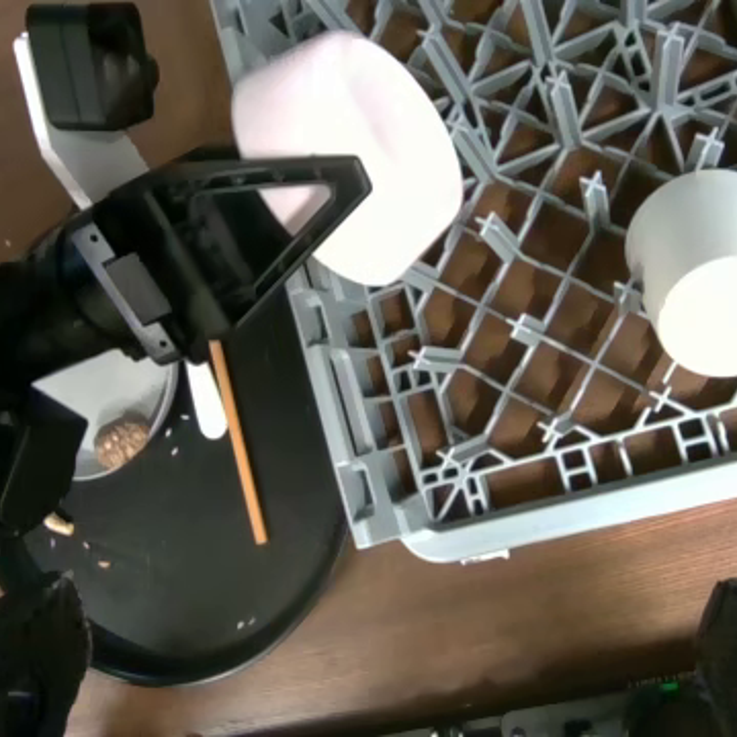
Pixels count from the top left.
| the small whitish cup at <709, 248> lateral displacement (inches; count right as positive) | 5.1 |
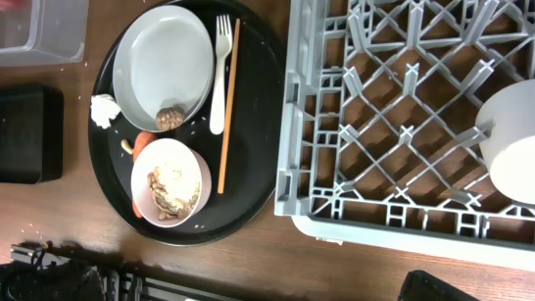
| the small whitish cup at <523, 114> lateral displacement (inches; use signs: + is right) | 7.9 |
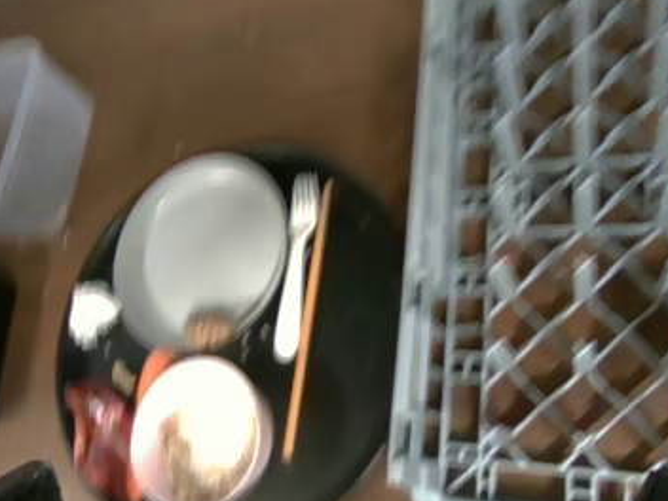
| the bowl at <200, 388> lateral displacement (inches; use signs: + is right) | -5.1 |
